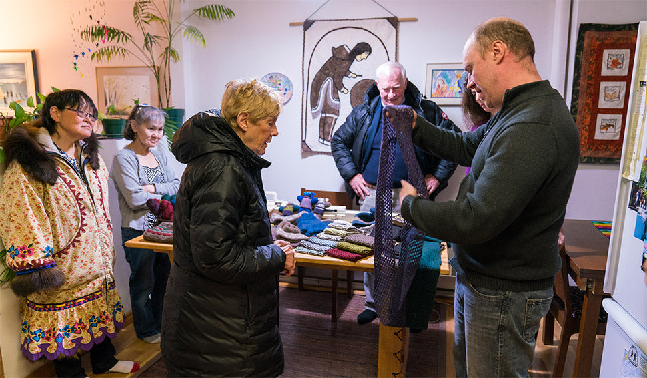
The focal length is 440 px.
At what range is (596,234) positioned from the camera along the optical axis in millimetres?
2752

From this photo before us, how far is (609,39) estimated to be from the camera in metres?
3.30

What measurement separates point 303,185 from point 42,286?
233cm

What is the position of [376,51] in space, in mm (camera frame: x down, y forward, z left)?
(-1165, 3770, -451)

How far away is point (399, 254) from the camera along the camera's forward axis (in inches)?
71.2

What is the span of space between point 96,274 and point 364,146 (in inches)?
80.3

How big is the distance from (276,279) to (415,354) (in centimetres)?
149

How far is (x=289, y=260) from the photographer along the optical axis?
1741 mm

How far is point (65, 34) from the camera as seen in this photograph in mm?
3883

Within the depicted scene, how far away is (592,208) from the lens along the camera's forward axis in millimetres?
3523

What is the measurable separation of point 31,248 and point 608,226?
3.42 meters

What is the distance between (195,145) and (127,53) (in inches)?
126

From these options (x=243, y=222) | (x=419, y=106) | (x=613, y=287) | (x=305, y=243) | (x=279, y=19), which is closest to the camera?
(x=243, y=222)

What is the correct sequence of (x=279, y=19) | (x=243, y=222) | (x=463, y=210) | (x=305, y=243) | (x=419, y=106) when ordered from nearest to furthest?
(x=463, y=210), (x=243, y=222), (x=305, y=243), (x=419, y=106), (x=279, y=19)

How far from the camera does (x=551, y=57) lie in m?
3.45

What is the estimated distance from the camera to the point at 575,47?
333cm

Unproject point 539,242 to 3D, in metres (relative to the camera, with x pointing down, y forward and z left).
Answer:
(0.16, 1.36, -0.66)

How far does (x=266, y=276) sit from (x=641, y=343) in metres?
1.36

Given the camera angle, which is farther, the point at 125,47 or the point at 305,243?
the point at 125,47

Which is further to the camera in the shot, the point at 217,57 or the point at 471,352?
the point at 217,57

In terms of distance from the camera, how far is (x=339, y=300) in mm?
3740

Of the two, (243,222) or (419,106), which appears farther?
(419,106)

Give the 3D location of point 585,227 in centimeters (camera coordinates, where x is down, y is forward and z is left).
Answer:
(25, 290, -171)
